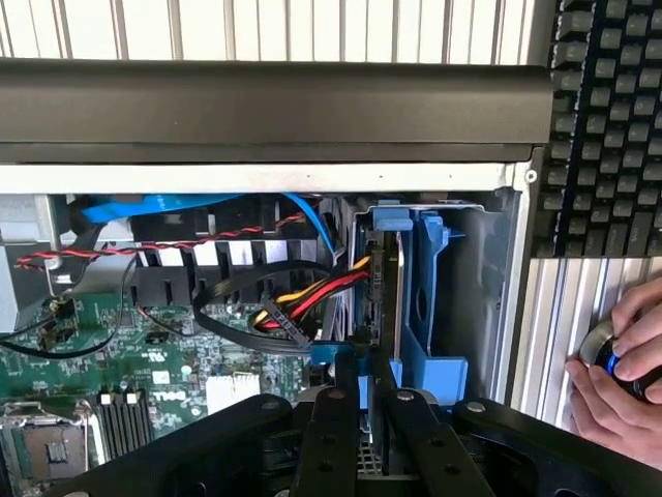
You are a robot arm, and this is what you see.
- Could you work out the distance between the point at (605, 193) and the disk located at (379, 296)? Answer in a sentence.
- They're about 0.236 meters apart.
- Is the disk located at (379, 296) further away from the camera than the point at (605, 193)?
- no
- What depth would a depth sensor at the camera report for the point at (350, 15)? Answer in a sentence.
- I'd say 0.306 meters.
- So how far away from us is the keyboard located at (611, 125) in this picture? Tell me briefly.
- Close to 0.302 meters.
